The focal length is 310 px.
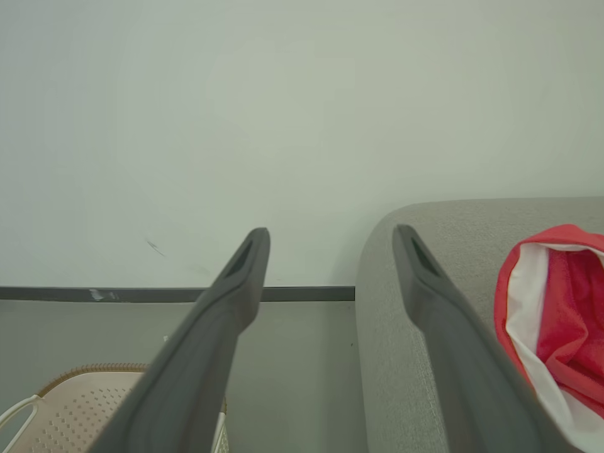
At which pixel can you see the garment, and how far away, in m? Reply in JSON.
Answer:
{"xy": [598, 340], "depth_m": 0.182}

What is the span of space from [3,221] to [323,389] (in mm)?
783

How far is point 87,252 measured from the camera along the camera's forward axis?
2.393ft

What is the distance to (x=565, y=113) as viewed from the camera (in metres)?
0.480

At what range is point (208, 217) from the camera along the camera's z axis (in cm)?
65.2

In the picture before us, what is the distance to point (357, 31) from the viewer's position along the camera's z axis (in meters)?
0.449

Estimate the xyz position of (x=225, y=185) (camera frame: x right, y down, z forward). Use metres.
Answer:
(-0.146, -0.081, 0.607)

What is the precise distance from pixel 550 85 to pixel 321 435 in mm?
672

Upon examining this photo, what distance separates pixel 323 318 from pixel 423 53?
55.3cm

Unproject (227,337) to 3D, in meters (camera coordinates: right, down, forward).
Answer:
(-0.018, 0.027, 0.076)

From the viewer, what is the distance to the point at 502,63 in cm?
45.1

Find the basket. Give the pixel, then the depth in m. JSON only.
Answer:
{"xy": [82, 402], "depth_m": 0.487}

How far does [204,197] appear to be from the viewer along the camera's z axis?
0.627 m

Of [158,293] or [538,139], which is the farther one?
[158,293]

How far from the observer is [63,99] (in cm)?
54.3

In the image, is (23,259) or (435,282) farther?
(23,259)

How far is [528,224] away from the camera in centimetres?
36.5

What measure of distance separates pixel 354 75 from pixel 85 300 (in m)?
0.831

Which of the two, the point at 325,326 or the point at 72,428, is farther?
the point at 325,326
